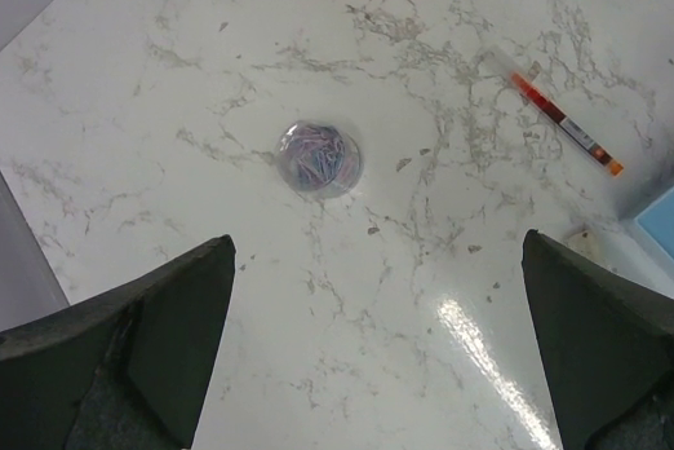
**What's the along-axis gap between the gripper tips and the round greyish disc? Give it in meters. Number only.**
0.193

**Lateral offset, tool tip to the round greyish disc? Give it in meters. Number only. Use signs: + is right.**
-0.048

